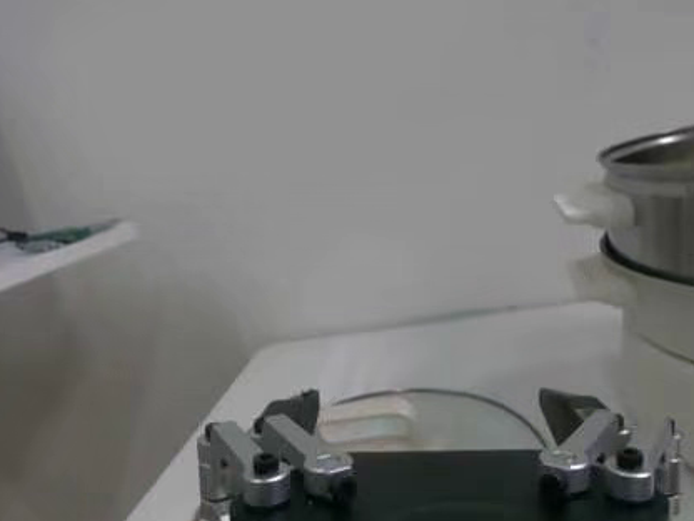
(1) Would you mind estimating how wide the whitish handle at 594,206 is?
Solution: Around 5.5 cm across.
